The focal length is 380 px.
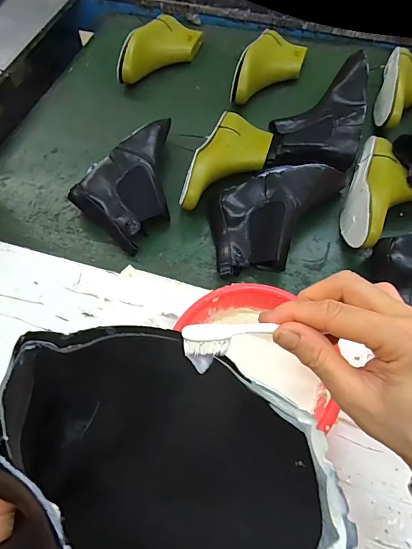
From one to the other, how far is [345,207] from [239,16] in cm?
60.1

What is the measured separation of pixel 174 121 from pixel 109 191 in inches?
10.14

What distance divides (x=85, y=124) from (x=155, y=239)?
32.5 centimetres

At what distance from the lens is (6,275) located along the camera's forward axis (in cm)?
54.6

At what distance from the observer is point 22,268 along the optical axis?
1.802 ft

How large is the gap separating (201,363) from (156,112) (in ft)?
2.253

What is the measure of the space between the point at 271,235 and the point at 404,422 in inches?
14.66

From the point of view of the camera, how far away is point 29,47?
85.9 cm

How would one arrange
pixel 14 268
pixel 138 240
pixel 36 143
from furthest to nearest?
pixel 36 143, pixel 138 240, pixel 14 268

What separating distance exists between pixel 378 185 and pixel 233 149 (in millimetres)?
246

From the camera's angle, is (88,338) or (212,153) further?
(212,153)

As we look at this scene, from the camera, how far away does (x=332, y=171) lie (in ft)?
1.968

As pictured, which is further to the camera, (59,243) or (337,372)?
(59,243)

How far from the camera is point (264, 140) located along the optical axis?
0.690 m

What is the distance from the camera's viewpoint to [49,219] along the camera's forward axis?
2.130 ft

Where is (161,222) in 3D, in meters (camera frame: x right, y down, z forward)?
(-0.075, -0.087, 0.638)

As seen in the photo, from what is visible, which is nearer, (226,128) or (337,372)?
(337,372)

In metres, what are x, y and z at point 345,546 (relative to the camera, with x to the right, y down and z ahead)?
(0.082, 0.161, 0.222)

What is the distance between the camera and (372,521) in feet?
1.341

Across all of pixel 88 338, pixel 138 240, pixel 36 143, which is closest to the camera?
pixel 88 338

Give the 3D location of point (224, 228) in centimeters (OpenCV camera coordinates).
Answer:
(3.0, -7.3, 59.3)

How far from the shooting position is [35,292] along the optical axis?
0.536 metres

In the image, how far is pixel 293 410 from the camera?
25.0 cm
